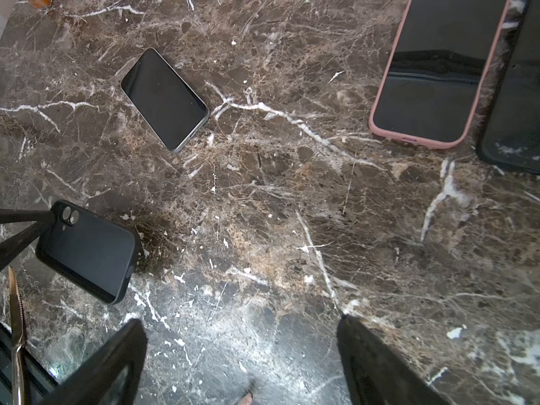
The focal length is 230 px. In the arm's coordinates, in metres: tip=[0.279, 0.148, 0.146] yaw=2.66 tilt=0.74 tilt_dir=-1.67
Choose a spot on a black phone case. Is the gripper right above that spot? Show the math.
Black phone case: pixel (92, 246)
Going straight down, the gripper lands at: (286, 285)
Error right in the picture ≈ -0.209 m
Error up in the picture ≈ 0.037 m
Picture right, in the arm's axes = (cos(yaw), sin(yaw)) = (cos(2.66), sin(2.66)) = (-0.886, 0.463)
Picture up, in the arm's axes = (-sin(yaw), cos(yaw)) = (-0.463, -0.886)
Move = error right * picture right + error up * picture up = -0.209 * (-0.886, 0.463) + 0.037 * (-0.463, -0.886) = (0.168, -0.130) m
Goal = tip + move = (0.279, 0.148) + (0.168, -0.130) = (0.447, 0.018) m
Distance to move = sqrt(0.168^2 + (-0.130)^2) = 0.212 m
Lined up (within 0.02 m)? 0.212 >= 0.02, so no
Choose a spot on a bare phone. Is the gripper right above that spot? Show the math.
Bare phone: pixel (173, 111)
Going straight down, the gripper lands at: (286, 285)
Error right in the picture ≈ -0.131 m
Error up in the picture ≈ 0.195 m
Picture right, in the arm's axes = (cos(yaw), sin(yaw)) = (cos(2.66), sin(2.66)) = (-0.886, 0.463)
Picture up, in the arm's axes = (-sin(yaw), cos(yaw)) = (-0.463, -0.886)
Move = error right * picture right + error up * picture up = -0.131 * (-0.886, 0.463) + 0.195 * (-0.463, -0.886) = (0.026, -0.233) m
Goal = tip + move = (0.279, 0.148) + (0.026, -0.233) = (0.305, -0.085) m
Distance to move = sqrt(0.026^2 + (-0.233)^2) = 0.234 m
Lined up (within 0.02 m)? 0.234 >= 0.02, so no
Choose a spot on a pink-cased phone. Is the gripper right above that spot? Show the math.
Pink-cased phone: pixel (432, 144)
Going straight down, the gripper lands at: (286, 285)
Error right in the picture ≈ 0.132 m
Error up in the picture ≈ 0.113 m
Picture right, in the arm's axes = (cos(yaw), sin(yaw)) = (cos(2.66), sin(2.66)) = (-0.886, 0.463)
Picture up, in the arm's axes = (-sin(yaw), cos(yaw)) = (-0.463, -0.886)
Move = error right * picture right + error up * picture up = 0.132 * (-0.886, 0.463) + 0.113 * (-0.463, -0.886) = (-0.169, -0.039) m
Goal = tip + move = (0.279, 0.148) + (-0.169, -0.039) = (0.110, 0.109) m
Distance to move = sqrt((-0.169)^2 + (-0.039)^2) = 0.173 m
Lined up (within 0.02 m)? 0.173 >= 0.02, so no
